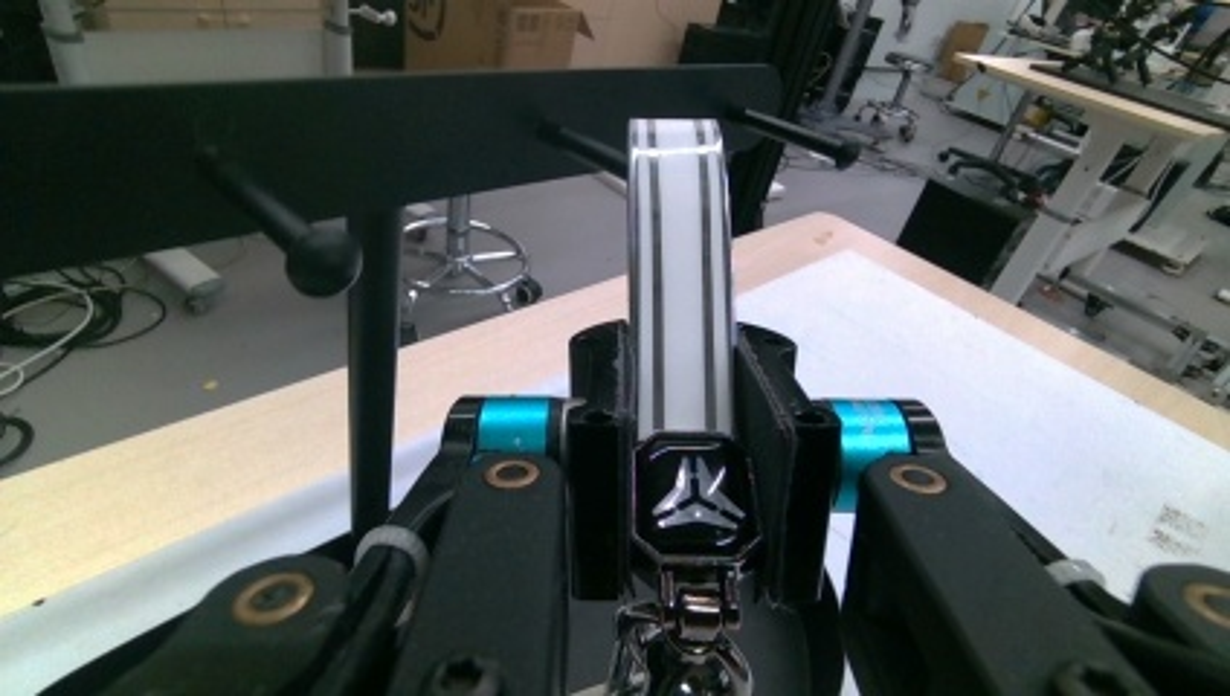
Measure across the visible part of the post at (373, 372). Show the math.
Real span ≈ 1.1 cm
Endpoints: (349, 372), (395, 372)
Apparent span = 395 - 349 = 46 px
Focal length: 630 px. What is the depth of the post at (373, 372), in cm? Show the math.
Depth = focal length · real span / apparent span = 630 · 1.1 / 46 = 15.1 cm
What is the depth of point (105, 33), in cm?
123.1
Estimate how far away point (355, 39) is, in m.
2.136
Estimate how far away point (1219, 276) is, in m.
2.804
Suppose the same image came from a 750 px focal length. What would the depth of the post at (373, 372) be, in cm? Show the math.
Depth = focal length · real span / apparent span = 750 · 1.1 / 46 = 17.9 cm
